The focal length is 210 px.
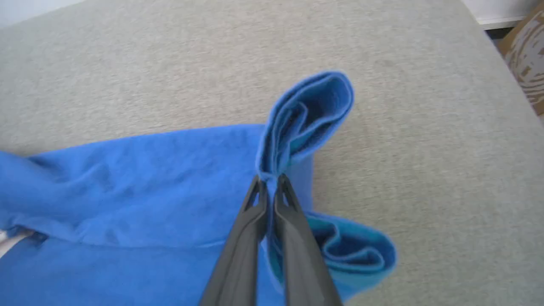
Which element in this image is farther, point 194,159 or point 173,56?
point 173,56

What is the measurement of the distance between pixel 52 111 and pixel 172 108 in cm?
13.5

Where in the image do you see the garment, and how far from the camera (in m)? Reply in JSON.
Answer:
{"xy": [140, 178], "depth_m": 0.159}

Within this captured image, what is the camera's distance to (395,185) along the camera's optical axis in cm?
15.8

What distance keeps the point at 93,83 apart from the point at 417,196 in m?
0.32

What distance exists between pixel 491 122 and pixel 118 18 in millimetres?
415

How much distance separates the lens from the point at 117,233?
0.15 metres

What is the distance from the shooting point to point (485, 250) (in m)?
0.14

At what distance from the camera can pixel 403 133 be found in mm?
169

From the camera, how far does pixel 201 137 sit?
16.8 centimetres

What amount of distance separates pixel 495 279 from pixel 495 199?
0.190 ft

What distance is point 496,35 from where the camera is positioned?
22.91 inches

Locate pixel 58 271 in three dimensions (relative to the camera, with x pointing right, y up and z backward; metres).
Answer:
(-0.157, -0.088, -0.145)

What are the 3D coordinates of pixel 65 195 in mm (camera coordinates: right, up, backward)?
(-158, -34, -155)

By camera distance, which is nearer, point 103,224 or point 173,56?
point 103,224

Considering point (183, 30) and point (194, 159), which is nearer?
point (194, 159)

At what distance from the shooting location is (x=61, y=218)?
6.08 inches

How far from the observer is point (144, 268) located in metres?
0.14
